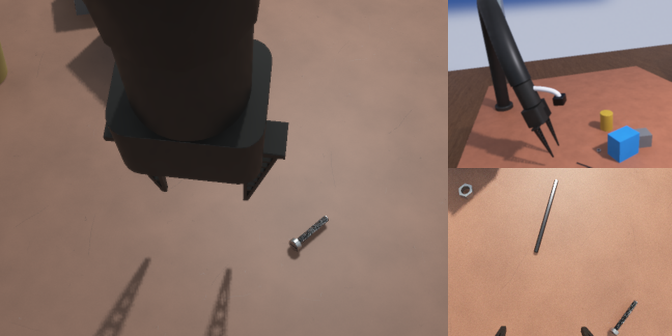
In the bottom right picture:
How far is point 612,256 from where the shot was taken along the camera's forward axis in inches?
8.25

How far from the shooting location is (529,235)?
7.96 inches

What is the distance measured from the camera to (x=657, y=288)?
8.30 inches

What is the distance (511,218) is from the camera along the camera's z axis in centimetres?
20.3

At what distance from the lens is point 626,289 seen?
20.6cm

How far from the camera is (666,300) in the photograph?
8.27 inches

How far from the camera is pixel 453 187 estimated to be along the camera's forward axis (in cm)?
20.1

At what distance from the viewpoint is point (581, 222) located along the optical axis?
0.212 meters
